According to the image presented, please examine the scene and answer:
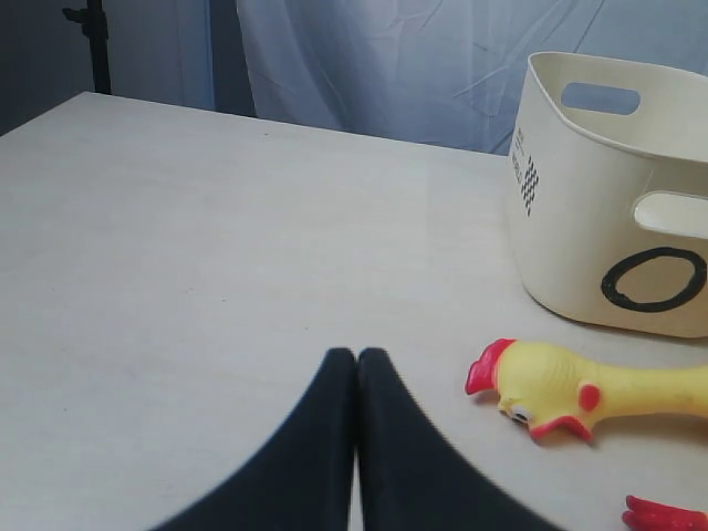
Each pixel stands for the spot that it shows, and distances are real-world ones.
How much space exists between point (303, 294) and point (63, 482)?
19.8 centimetres

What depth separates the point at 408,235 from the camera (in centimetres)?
51.4

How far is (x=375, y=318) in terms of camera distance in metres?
0.410

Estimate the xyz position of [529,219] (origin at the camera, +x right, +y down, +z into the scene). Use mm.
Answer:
(145, -18, 448)

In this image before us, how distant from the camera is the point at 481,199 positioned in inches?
23.31

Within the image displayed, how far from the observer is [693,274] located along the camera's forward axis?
38.3cm

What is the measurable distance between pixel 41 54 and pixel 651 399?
3.817 ft

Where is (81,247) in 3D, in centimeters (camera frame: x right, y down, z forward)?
(-22.1, 0.5, 44.8)

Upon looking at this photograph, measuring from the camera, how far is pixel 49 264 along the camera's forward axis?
1.396 feet

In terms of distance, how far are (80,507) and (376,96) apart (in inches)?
27.97

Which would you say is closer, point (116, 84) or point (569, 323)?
point (569, 323)

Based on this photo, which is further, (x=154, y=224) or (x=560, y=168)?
(x=154, y=224)

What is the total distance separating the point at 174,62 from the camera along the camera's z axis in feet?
3.252

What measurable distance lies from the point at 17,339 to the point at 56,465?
0.109 metres

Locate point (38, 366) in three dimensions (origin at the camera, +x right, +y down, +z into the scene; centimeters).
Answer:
(-19.4, 7.8, 34.1)

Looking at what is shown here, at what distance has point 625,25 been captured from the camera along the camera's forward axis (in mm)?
758

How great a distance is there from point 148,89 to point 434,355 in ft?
2.806

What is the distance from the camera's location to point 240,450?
12.03 inches

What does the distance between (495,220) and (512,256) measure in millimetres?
67

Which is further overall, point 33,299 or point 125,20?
point 125,20

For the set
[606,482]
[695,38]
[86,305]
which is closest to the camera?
[606,482]

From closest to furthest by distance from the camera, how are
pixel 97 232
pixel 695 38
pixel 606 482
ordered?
pixel 606 482 < pixel 97 232 < pixel 695 38

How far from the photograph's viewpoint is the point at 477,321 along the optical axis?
0.420m
